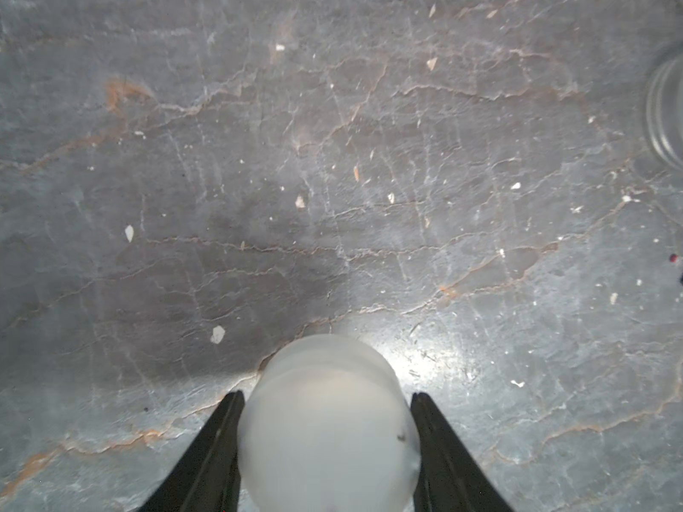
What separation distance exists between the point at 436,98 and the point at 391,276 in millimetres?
88

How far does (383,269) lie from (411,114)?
7.4cm

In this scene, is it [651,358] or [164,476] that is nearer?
[164,476]

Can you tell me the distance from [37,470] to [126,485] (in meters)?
0.038

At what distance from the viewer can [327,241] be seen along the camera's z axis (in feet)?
0.466

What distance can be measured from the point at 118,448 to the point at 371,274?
14.2 centimetres

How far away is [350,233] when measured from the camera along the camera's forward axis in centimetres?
14.4

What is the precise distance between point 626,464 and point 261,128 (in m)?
0.281

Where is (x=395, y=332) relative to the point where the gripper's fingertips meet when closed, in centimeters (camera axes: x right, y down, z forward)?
(3.3, -1.1, 5.6)

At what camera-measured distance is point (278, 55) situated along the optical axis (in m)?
0.130

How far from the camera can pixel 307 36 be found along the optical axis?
5.21 inches

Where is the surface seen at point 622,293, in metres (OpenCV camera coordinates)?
(0.165, 0.021, 0.180)

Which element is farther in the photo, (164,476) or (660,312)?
(660,312)

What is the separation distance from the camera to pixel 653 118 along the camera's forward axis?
0.572 feet

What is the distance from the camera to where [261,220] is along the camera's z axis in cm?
13.5

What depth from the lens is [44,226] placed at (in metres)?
0.116

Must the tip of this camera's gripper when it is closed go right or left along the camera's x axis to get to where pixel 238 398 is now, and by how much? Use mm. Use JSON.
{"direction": "left", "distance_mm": 27}

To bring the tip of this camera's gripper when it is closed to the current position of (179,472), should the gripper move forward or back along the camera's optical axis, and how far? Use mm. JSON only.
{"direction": "back", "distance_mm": 34}

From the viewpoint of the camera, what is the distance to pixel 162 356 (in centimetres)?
13.0

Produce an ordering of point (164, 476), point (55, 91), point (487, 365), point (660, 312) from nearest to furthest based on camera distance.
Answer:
point (55, 91), point (164, 476), point (487, 365), point (660, 312)

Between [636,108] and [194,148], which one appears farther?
[636,108]

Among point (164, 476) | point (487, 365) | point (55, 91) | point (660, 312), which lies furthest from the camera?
point (660, 312)

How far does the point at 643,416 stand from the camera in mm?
190

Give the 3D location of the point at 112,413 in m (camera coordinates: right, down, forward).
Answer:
(-0.106, 0.068, 0.128)

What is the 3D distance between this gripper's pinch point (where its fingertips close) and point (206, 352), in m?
0.070

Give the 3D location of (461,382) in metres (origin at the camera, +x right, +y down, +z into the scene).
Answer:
(0.065, 0.065, 0.163)

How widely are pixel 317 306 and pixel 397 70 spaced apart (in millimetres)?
117
